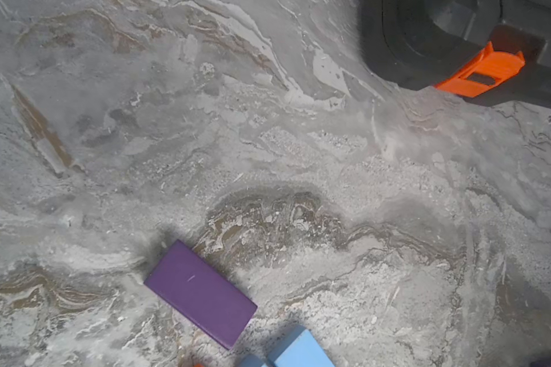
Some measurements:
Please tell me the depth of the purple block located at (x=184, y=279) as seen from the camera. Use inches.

8.3

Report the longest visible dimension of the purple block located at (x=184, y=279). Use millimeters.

59

